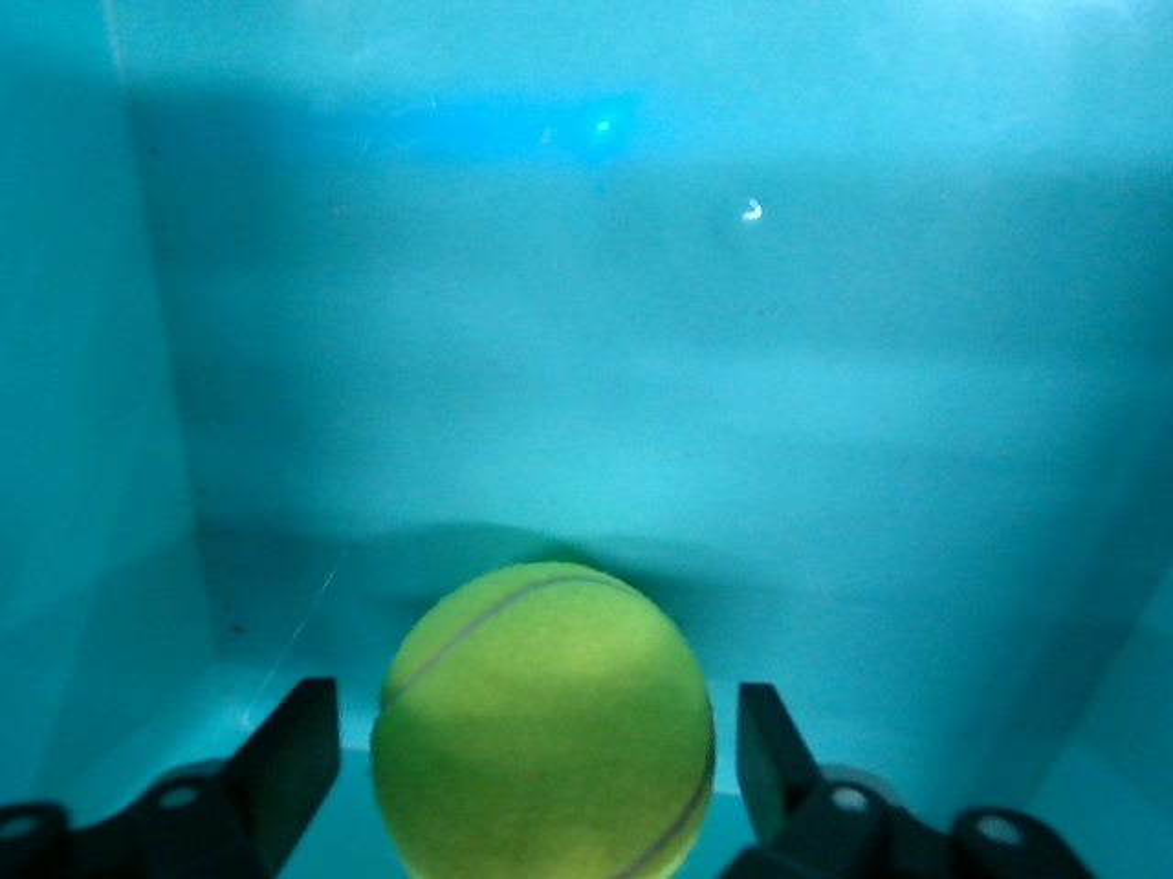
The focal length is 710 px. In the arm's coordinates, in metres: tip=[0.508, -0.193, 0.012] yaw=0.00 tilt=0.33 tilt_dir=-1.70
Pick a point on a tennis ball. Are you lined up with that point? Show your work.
Tennis ball: pixel (545, 720)
Where the gripper would land: (549, 658)
Offset right in the image ≈ 0.003 m
Offset up in the image ≈ 0.023 m, after correcting for the viewing angle (in raw pixels, the point is below the landing spot)
Image right, in the arm's axes = (cos(yaw), sin(yaw)) = (cos(0.00), sin(0.00)) = (1.000, 0.000)
Image up, in the arm's axes = (-sin(yaw), cos(yaw)) = (0.000, 1.000)
Move = offset right * image right + offset up * image up = 0.003 * (1.000, 0.000) + 0.023 * (0.000, 1.000) = (0.003, 0.023) m
Target = tip + move = (0.508, -0.193) + (0.003, 0.023) = (0.511, -0.170) m
Distance to move = sqrt(0.003^2 + 0.023^2) = 0.023 m
Lined up (within 0.02 m)? 0.023 >= 0.02, so no
